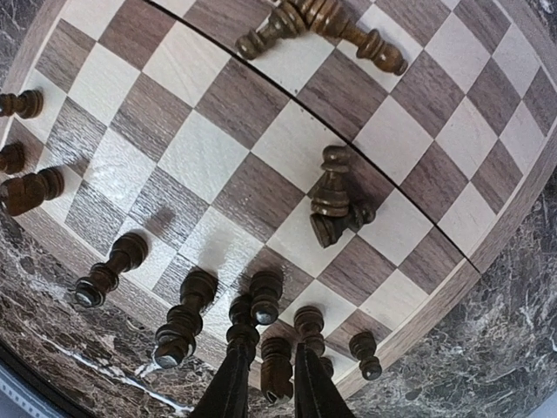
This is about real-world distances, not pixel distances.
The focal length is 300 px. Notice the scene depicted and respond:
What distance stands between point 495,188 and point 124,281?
8.10 inches

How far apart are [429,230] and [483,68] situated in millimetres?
88

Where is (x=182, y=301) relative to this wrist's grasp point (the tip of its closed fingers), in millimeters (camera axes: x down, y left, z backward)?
(-11, 40, -33)

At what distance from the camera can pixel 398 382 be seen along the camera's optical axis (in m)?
0.200

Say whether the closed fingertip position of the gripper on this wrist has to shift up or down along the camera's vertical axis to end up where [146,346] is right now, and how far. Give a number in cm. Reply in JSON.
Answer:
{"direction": "down", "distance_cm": 4.6}

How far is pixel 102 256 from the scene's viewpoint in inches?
5.52

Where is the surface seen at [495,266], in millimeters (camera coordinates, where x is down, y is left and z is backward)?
(41, -162, -170)

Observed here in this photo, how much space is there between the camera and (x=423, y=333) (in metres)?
0.153

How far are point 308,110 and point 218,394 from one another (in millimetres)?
109

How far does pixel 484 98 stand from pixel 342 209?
9.5 centimetres

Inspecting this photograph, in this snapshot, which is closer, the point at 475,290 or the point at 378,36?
the point at 378,36

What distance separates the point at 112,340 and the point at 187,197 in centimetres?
14.2

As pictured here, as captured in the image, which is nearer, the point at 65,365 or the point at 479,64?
the point at 479,64

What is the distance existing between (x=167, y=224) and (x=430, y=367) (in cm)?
22.5

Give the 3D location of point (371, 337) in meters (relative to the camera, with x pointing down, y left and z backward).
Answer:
(0.071, -0.056, -0.150)

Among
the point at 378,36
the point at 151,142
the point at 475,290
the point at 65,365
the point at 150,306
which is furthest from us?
the point at 65,365

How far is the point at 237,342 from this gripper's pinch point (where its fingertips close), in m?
0.025

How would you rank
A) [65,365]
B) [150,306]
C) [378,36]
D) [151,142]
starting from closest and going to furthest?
[378,36]
[151,142]
[150,306]
[65,365]

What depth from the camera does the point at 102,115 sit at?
0.391 feet

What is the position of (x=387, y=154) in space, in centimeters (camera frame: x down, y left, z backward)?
(-2.4, -5.2, -12.4)

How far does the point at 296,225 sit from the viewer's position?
0.439ft

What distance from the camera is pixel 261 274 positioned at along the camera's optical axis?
5.45 inches

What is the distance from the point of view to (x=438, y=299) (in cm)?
14.6

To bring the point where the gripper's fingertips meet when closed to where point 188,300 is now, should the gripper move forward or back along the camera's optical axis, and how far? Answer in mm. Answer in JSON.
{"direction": "forward", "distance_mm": 32}

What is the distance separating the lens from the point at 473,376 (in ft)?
0.669

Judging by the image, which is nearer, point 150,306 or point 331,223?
point 331,223

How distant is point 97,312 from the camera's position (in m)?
0.180
